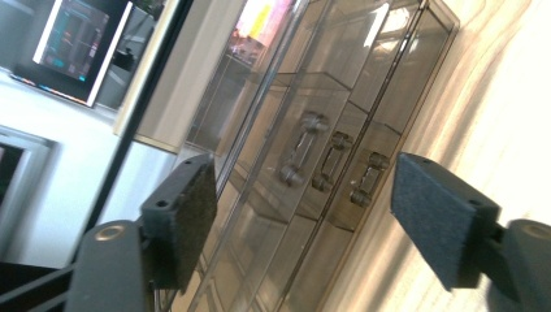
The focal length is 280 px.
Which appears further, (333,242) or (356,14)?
(333,242)

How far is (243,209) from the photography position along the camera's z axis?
0.149 meters

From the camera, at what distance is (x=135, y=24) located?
1.539m

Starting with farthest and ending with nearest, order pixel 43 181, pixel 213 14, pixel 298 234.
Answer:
pixel 213 14
pixel 43 181
pixel 298 234

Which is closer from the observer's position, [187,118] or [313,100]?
[313,100]

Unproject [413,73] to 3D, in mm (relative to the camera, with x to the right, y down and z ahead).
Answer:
(86, -52, 175)

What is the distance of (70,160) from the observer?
116.1 centimetres

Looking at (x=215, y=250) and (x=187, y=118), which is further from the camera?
(x=187, y=118)

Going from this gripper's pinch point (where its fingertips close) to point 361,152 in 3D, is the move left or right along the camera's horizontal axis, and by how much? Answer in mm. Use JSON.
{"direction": "right", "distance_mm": 43}

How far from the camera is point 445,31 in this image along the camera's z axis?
178 millimetres

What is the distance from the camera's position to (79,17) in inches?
55.77

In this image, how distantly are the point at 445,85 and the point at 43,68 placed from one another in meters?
1.816

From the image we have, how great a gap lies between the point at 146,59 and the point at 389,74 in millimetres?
1184

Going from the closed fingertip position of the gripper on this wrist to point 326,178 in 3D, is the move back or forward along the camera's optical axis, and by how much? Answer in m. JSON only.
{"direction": "forward", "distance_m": 0.053}

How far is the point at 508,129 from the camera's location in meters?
0.141

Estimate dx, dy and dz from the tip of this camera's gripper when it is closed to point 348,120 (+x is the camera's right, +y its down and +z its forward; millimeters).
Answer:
(33, -28, 50)

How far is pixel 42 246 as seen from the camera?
119.2 centimetres

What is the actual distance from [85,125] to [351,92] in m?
1.305

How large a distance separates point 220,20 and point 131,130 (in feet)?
2.293

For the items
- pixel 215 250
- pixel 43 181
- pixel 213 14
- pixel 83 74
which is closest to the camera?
pixel 215 250

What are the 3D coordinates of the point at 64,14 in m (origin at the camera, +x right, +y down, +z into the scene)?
(-1.055, -0.704, 1.395)

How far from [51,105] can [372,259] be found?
1.491 m

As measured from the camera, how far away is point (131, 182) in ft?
4.163

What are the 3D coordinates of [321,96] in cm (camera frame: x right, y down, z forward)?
(2.5, -3.2, 15.2)

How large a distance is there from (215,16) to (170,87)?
39.3 cm

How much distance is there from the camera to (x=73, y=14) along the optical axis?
1405 millimetres

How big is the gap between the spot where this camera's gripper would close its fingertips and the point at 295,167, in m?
0.042
